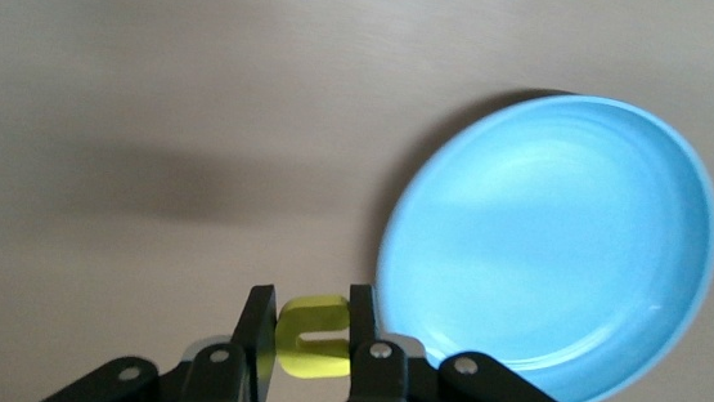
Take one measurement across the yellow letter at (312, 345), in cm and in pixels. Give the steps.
Real size ≈ 2.4 cm
Opposite edges: (312, 296), (312, 378)
Apparent size = 378 − 296 = 82 px
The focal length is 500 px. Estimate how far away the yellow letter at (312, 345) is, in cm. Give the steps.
Distance = focal length × real size / apparent size = 500 × 2.4 / 82 = 14.6 cm
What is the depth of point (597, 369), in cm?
30.3
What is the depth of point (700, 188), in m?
0.273
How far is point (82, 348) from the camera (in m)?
0.277
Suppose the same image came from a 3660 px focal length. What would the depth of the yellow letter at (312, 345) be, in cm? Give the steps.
Distance = focal length × real size / apparent size = 3660 × 2.4 / 82 = 107.1 cm
